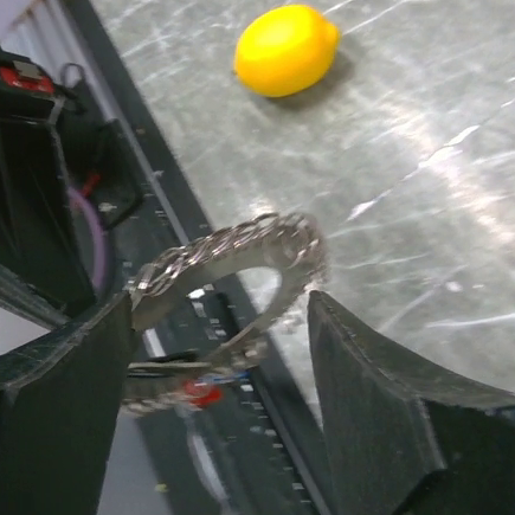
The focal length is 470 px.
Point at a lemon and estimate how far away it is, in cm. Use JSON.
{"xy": [288, 47], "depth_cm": 35.8}
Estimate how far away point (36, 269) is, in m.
0.158
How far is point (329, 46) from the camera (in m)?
0.361
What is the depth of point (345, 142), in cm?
37.8
